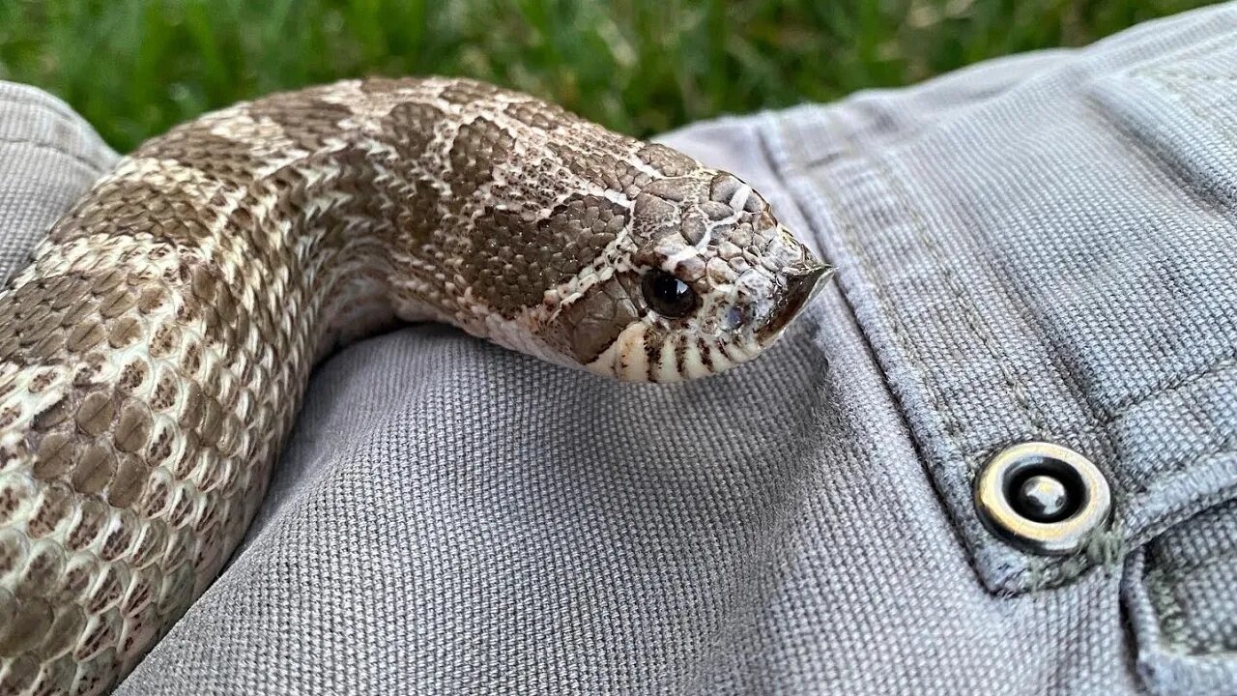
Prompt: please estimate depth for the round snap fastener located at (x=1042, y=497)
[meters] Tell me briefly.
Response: About 0.157 m.

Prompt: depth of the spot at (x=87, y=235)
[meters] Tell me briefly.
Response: The camera is 0.197 m from the spot at (x=87, y=235).

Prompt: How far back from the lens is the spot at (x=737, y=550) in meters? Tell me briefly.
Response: Around 0.173 m.

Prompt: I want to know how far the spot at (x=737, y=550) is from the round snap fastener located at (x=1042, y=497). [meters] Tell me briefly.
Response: About 0.037 m, straight-line.

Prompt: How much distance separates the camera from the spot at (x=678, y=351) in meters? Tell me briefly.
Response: Roughly 0.182 m.

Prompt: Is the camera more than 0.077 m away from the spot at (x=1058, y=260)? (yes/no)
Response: Yes.

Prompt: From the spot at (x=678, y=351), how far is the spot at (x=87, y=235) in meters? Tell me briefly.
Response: About 0.084 m apart.

